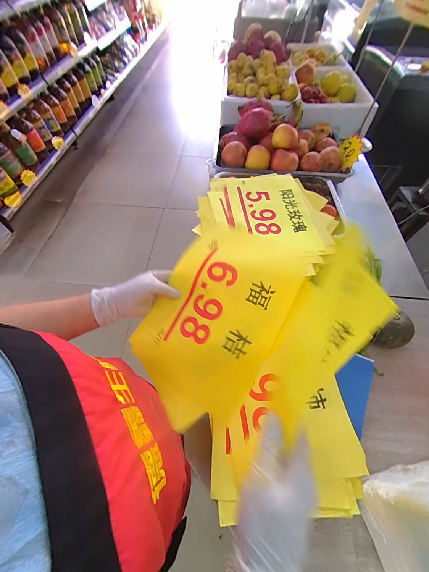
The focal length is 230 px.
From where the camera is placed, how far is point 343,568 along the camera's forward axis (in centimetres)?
34.4

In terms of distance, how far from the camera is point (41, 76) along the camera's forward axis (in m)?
1.838

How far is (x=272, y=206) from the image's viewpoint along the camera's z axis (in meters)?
0.649

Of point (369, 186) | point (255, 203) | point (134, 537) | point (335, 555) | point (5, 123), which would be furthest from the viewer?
point (5, 123)

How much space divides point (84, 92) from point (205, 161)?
122.9 centimetres

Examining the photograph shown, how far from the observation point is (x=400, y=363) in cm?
50.7

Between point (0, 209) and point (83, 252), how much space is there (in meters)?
0.601

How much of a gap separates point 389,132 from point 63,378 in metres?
2.365

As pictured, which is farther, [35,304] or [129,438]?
[35,304]

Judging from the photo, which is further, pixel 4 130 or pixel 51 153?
pixel 51 153

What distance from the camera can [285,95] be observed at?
90.8cm

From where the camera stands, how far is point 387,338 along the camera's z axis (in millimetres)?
477

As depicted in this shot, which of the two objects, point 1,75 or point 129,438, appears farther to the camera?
point 1,75

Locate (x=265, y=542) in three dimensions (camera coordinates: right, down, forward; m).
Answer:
(0.039, 0.196, 0.176)

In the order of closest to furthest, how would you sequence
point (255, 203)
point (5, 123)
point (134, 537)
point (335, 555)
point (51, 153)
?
point (134, 537) < point (335, 555) < point (255, 203) < point (5, 123) < point (51, 153)

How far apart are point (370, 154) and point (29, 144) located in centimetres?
271.9

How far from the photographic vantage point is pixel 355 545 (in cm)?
35.8

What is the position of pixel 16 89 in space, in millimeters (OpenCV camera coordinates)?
(-1407, -1394, 1633)

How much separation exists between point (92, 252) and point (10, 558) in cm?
222.0

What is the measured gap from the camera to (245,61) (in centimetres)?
99.8

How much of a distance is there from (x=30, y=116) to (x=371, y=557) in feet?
8.939

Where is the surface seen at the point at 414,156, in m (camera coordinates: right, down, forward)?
(1.518, -0.982, 1.745)

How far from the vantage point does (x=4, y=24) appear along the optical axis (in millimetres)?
1389
